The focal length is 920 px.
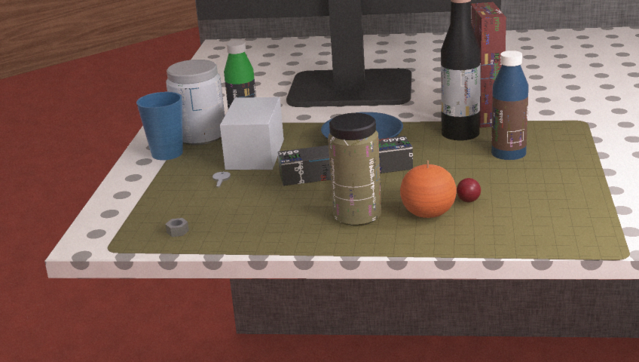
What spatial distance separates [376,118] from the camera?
58.77 inches

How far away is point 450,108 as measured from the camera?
142.1 cm

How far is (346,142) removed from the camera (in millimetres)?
1155

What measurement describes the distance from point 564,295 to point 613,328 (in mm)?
154

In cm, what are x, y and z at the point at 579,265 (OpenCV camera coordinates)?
(31.2, 10.1, 110.4)

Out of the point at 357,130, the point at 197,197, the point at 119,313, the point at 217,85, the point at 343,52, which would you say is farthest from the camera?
the point at 119,313

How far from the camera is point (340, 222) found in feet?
4.002

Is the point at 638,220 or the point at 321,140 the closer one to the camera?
the point at 638,220

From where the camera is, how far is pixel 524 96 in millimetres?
1325

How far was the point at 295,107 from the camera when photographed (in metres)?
1.615

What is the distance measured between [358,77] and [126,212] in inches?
21.03

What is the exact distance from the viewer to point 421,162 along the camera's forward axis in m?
1.374

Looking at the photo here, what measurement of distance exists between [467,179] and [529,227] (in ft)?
0.361

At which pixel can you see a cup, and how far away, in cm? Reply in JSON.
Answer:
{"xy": [163, 124], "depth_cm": 140.9}

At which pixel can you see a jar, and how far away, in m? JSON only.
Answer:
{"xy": [198, 99], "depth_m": 1.450}

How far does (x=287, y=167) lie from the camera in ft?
4.330

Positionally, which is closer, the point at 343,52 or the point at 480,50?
the point at 480,50

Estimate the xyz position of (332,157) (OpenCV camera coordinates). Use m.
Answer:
(0.017, -0.029, 1.177)

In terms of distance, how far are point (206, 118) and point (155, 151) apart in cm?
9.7

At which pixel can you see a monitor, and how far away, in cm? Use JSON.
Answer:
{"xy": [343, 47], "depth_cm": 161.4}

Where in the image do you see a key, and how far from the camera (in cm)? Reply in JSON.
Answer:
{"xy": [221, 177], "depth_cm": 136.3}
